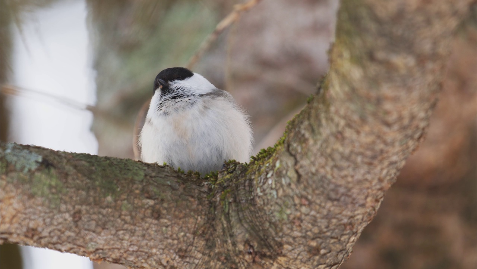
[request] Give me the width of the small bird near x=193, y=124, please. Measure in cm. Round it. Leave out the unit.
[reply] 6
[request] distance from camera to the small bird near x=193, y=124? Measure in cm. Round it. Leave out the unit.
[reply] 34
